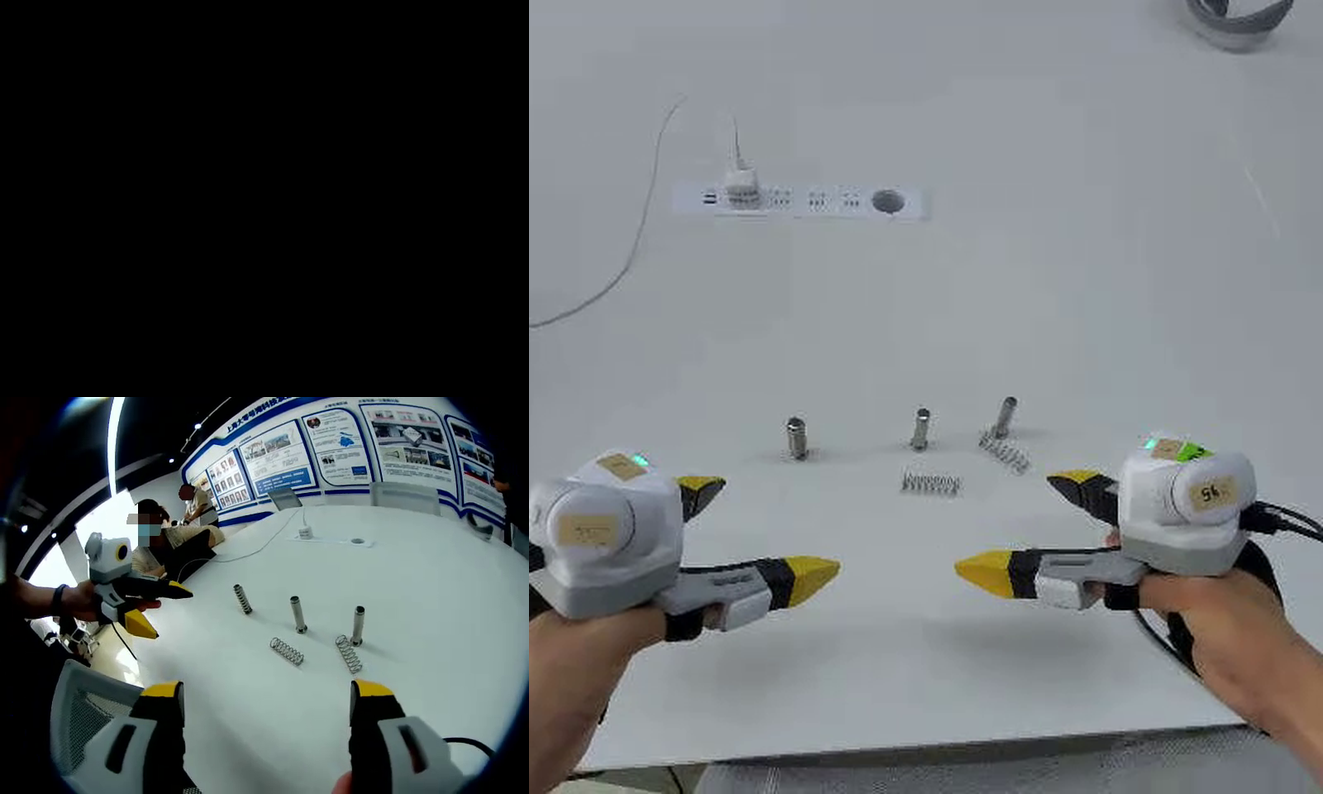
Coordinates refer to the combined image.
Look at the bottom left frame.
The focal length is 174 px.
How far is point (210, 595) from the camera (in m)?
0.417
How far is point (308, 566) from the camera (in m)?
0.384
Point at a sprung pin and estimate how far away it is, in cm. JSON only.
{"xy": [241, 600], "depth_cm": 29.5}
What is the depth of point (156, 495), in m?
3.203
